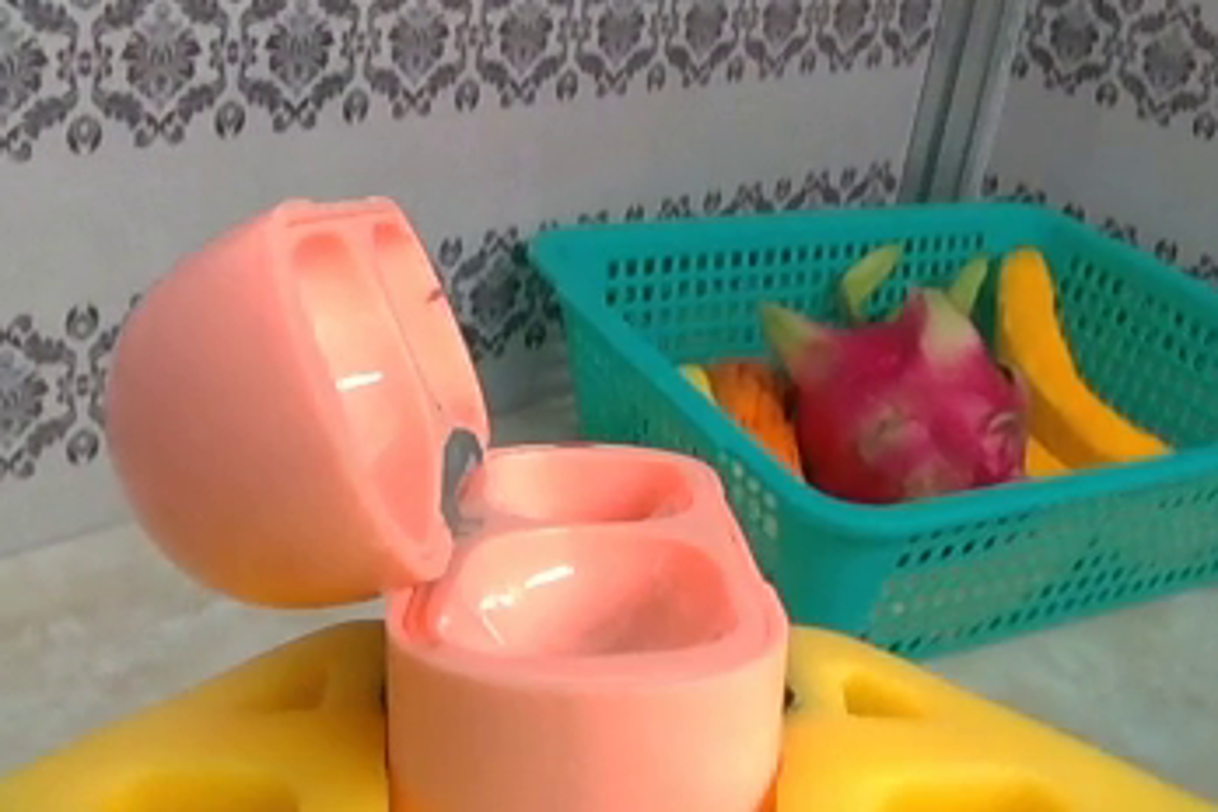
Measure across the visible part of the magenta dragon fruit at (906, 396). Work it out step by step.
Actual span ≈ 9.8 cm
Edge pixels: (797, 407), (1020, 386)
Apparent span = √((1020 - 797)² + (407 - 386)²) = 224 px
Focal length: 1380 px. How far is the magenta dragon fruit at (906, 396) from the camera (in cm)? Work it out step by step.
Distance from the camera = focal length × actual span / apparent span = 1380 × 9.8 / 224 = 60.4 cm
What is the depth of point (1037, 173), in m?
0.840
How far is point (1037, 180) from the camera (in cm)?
84.1
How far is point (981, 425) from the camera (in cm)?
58.4
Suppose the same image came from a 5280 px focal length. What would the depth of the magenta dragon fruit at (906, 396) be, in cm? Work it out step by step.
Distance from the camera = focal length × actual span / apparent span = 5280 × 9.8 / 224 = 231.0 cm
